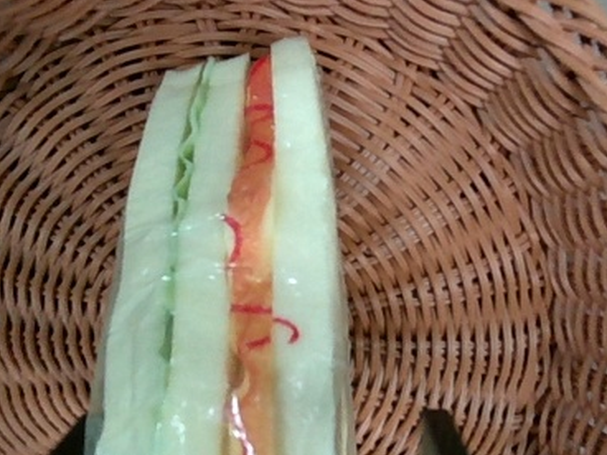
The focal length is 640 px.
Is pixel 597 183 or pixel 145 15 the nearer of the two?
pixel 597 183

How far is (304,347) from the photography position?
132mm

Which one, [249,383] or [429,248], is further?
[429,248]

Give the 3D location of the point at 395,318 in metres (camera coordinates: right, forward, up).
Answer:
(0.031, 0.216, -0.031)

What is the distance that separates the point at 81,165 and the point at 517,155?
143 mm

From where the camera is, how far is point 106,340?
14.1cm

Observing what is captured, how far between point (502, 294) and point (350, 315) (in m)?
0.051

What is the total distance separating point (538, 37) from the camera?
6.11 inches

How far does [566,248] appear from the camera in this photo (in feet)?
0.655

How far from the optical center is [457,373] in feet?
0.717

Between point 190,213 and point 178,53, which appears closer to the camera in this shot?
point 190,213

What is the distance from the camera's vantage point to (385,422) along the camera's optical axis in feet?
0.741

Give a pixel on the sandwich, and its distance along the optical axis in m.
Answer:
(236, 327), 0.133 m

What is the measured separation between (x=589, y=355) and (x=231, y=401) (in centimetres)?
12.9

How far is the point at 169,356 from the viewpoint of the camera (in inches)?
5.16

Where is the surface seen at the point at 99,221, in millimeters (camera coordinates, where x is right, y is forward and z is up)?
(-68, 221, 2)

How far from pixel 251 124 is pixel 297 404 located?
0.228ft

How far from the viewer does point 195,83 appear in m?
0.176
